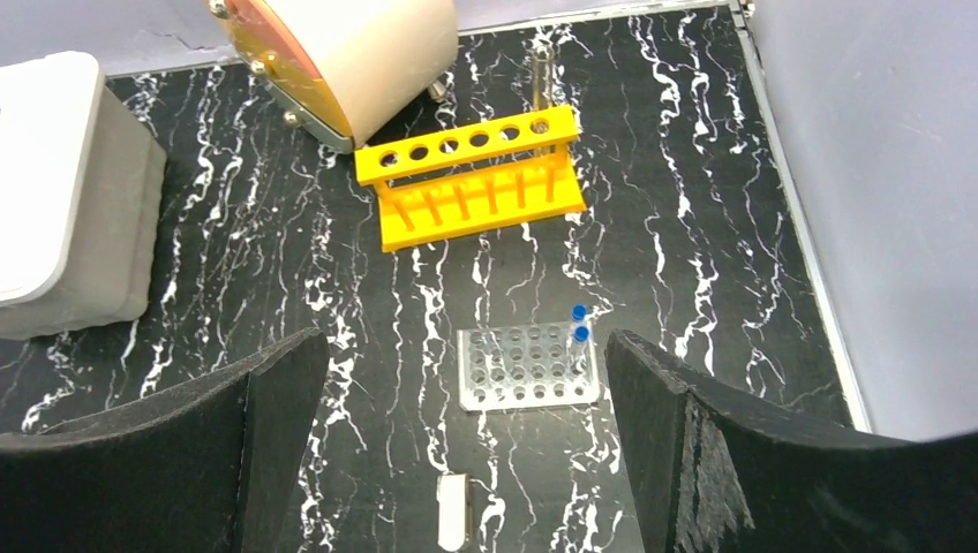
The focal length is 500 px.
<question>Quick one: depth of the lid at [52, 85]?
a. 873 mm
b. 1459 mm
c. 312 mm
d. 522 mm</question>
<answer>d. 522 mm</answer>
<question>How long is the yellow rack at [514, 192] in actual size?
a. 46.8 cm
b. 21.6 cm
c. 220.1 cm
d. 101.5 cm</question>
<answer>b. 21.6 cm</answer>
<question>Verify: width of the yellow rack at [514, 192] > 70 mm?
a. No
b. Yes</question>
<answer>b. Yes</answer>
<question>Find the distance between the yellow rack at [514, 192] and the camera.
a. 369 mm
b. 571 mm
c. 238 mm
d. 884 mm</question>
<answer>b. 571 mm</answer>
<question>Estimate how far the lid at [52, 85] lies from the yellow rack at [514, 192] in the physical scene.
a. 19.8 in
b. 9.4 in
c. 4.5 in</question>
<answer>a. 19.8 in</answer>
